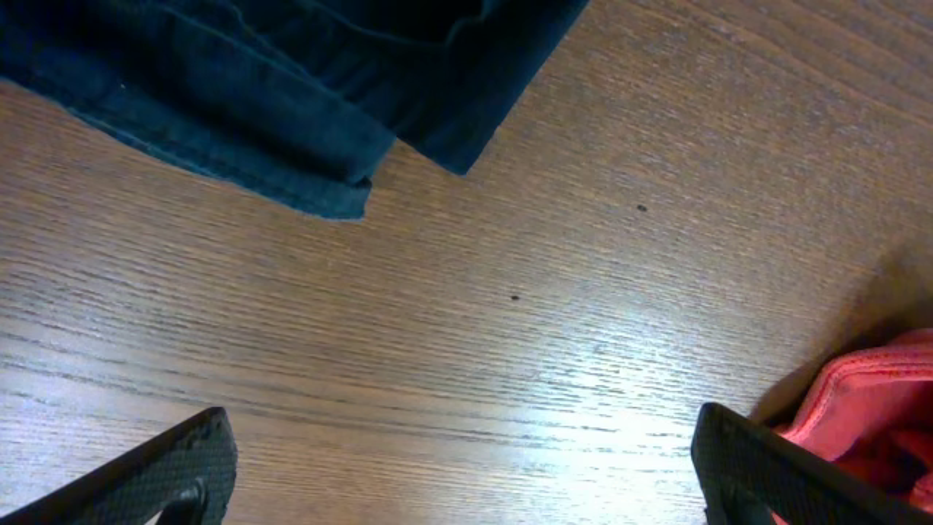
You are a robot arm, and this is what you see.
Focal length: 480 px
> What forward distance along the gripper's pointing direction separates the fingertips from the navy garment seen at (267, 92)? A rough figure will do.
approximately 4 cm
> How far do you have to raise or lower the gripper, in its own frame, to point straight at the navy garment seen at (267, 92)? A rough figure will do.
6 cm up
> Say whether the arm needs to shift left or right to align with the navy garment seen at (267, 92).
left
